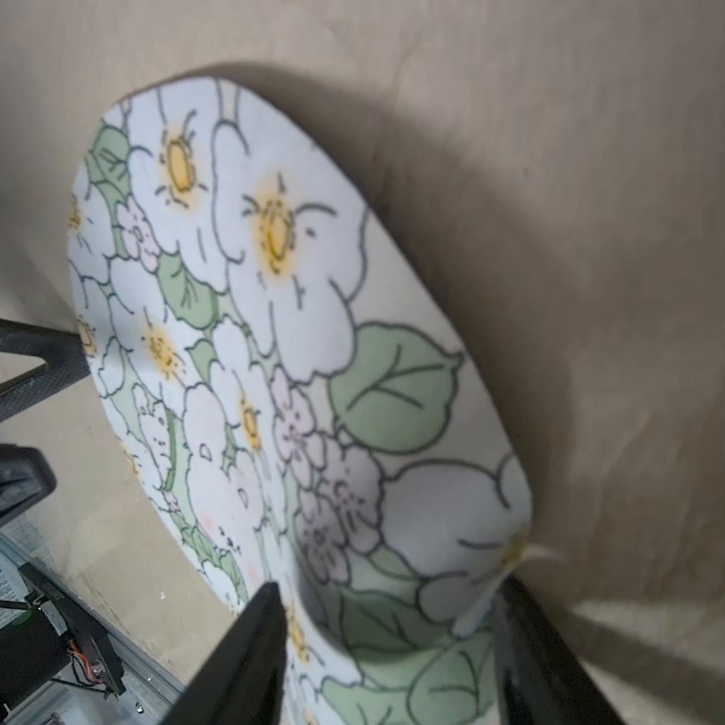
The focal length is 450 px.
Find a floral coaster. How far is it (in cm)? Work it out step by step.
Location: (302, 414)
Edge pixels: (115, 107), (486, 717)
Size in the image = √((486 - 115)² + (717 - 107)²) = 714 px
True size ≈ 14.7 cm
Distance from the camera = focal length × true size / size in the image = 450 × 14.7 / 714 = 9.3 cm
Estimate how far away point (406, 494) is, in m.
0.077
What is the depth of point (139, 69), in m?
0.093
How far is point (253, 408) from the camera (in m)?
0.102
